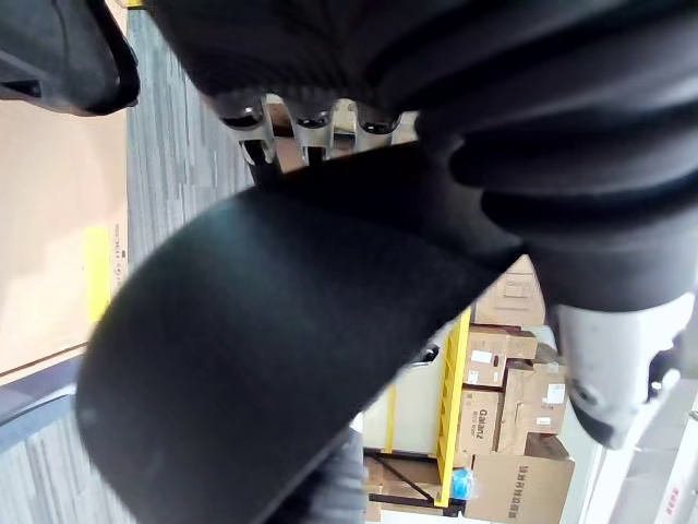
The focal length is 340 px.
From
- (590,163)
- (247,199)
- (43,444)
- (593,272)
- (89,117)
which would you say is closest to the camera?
(590,163)

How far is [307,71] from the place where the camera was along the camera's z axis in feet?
0.279

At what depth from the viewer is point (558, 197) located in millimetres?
79

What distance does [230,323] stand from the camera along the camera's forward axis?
0.293 ft

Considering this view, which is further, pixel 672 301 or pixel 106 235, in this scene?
pixel 106 235

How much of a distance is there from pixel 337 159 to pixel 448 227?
1.81 inches

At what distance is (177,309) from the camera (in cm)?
9.5

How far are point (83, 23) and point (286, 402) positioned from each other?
0.382 meters

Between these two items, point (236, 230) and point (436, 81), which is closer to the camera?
point (436, 81)

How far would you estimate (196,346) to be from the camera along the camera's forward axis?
0.089 meters

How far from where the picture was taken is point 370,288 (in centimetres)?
9.3

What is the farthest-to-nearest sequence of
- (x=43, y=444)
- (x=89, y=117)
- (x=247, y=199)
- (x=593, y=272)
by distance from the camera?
(x=43, y=444) > (x=89, y=117) > (x=247, y=199) > (x=593, y=272)

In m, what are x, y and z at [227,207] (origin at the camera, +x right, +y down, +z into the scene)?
(-0.040, -0.023, 0.108)

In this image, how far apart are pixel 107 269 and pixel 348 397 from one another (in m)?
0.417

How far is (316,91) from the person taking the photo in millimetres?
93

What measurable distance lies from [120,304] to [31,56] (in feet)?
0.921

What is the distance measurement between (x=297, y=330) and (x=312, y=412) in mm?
20

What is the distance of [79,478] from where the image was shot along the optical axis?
3.011ft

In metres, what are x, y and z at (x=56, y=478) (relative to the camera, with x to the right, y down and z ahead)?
(-0.747, 0.494, 0.850)

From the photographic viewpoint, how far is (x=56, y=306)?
330 mm

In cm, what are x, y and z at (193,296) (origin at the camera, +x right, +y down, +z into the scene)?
(-4.5, 0.4, 9.5)

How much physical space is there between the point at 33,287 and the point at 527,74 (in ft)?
1.308

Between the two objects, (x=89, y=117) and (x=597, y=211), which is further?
(x=89, y=117)
